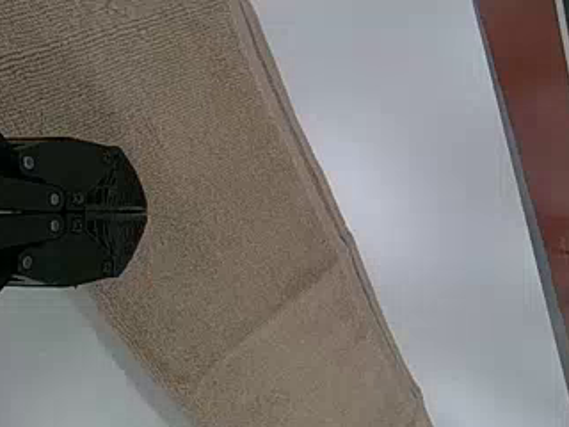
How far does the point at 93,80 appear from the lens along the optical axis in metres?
0.199

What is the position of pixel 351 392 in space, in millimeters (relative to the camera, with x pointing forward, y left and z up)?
(324, -56, -150)

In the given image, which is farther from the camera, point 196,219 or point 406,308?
point 406,308

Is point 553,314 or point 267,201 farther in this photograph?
point 553,314

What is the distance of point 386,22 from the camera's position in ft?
1.086

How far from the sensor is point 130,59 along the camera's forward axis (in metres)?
0.209

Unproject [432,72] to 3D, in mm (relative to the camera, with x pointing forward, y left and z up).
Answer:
(370, -142, 135)

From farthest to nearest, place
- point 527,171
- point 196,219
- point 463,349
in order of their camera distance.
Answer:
point 527,171 > point 463,349 > point 196,219

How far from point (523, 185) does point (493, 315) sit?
6.983 feet

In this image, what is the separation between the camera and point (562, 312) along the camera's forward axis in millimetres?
2725

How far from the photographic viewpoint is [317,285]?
29.8 centimetres

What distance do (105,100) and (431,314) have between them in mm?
350

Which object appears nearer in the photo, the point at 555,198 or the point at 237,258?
the point at 237,258

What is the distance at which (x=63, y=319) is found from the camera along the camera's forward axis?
20.2 cm

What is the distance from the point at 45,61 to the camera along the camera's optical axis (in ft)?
0.611

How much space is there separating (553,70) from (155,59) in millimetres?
2891

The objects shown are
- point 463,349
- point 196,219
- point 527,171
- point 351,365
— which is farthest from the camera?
point 527,171

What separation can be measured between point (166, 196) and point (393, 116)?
21.8 cm

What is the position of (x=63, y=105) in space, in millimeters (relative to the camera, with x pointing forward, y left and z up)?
(192, 113, 55)

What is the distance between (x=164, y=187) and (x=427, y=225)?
0.862ft

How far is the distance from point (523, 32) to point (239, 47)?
8.172 ft

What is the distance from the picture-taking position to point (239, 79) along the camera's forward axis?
249mm

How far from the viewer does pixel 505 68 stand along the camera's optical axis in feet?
6.706
